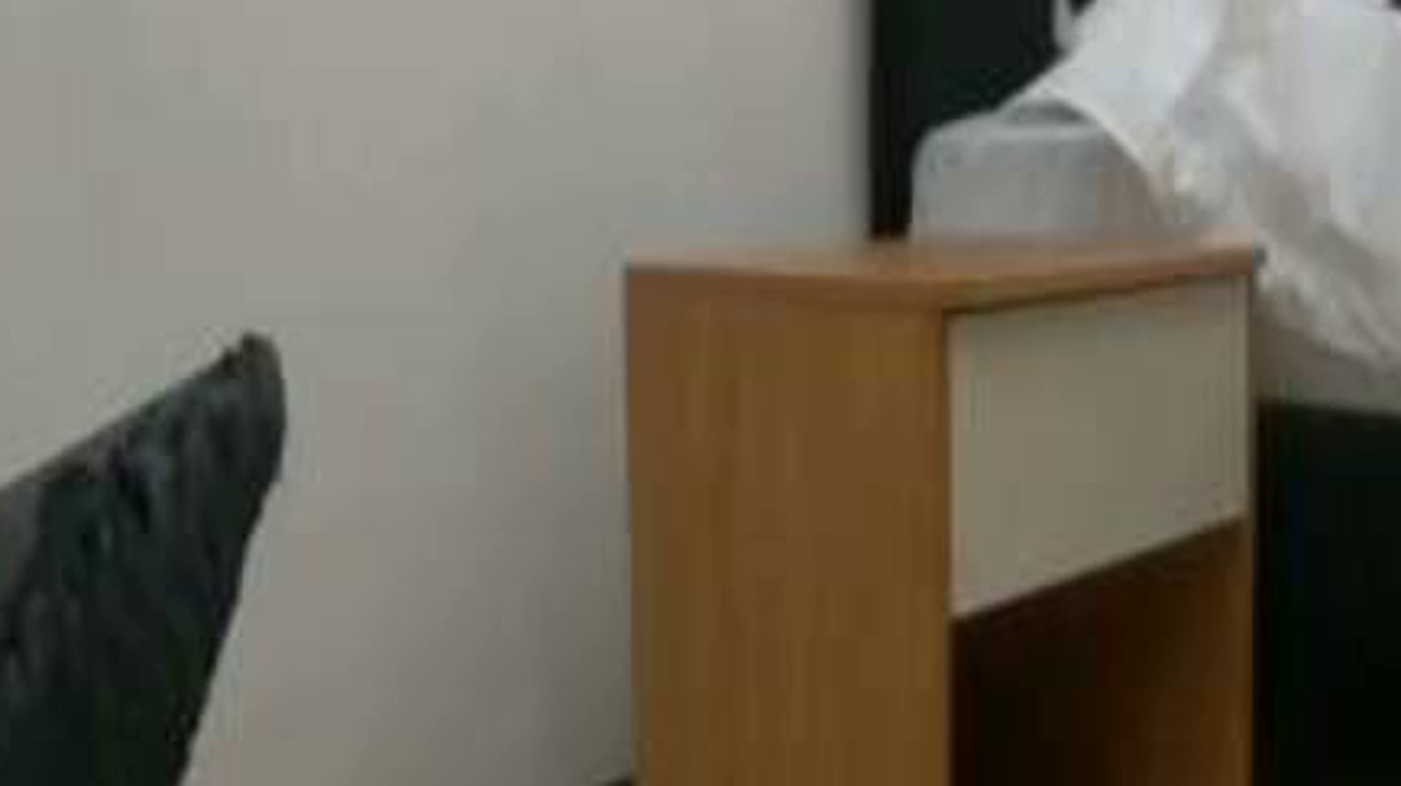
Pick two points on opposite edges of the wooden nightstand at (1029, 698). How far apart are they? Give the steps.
Real size ≈ 47.8 cm
Edges: (639, 698), (1247, 698)
Apparent size = 1247 − 639 = 608 px
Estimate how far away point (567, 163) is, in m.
1.386
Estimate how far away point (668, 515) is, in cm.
115.1
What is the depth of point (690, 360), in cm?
111.6
